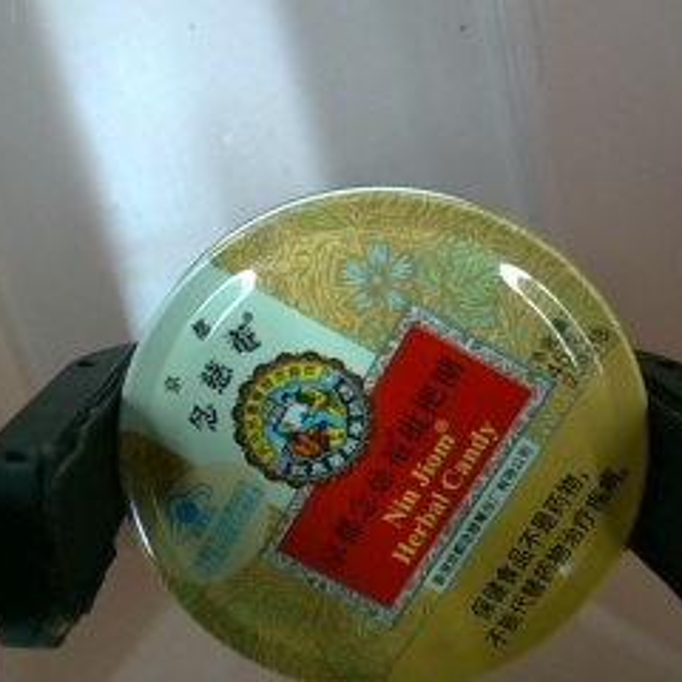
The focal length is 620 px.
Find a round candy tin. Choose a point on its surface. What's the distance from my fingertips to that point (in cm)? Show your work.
Where the fingertips would meet: pixel (360, 376), depth ≈ 11.2 cm
Round candy tin: pixel (385, 421), depth ≈ 7.1 cm
Ahead = object depth - fingertip depth = 7.1 - 11.2 = -4.1 cm
Right of the fingertips ≈ 0.0 cm
Down from the fingertips ≈ 0.3 cm
Total distance = sqrt(ahead^2 + right^2 + down^2) = sqrt((-4.1)^2 + 0.0^2 + 0.3^2) = 4.1 cm
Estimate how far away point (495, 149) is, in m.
0.154
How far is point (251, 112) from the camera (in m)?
0.152
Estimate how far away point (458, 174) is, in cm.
15.5
